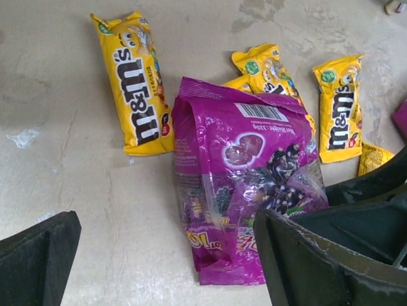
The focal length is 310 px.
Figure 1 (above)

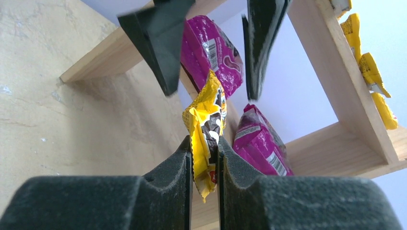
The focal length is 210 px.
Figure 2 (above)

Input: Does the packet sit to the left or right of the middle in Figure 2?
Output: Right.
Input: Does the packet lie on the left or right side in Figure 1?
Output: Left.
